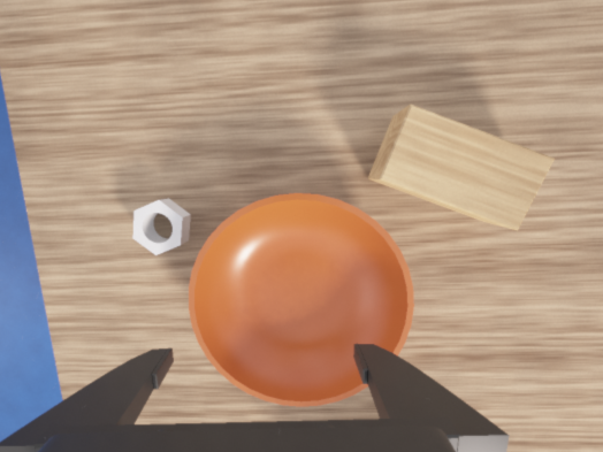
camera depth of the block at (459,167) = 15.5 centimetres
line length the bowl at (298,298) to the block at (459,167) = 10.4 centimetres
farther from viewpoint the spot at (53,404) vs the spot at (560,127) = the spot at (53,404)
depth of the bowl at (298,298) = 19.2 centimetres
